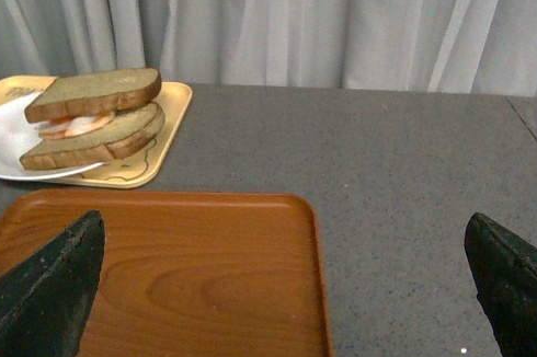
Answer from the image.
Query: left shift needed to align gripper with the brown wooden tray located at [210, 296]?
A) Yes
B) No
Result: A
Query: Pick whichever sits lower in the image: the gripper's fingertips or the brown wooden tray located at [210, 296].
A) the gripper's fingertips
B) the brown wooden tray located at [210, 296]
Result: B
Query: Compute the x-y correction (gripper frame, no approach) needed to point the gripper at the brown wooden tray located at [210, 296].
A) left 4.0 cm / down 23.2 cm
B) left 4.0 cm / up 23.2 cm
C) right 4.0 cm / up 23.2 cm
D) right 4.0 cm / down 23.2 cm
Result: A
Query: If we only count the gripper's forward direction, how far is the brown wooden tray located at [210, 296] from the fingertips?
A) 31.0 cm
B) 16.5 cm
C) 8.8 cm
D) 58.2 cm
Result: B
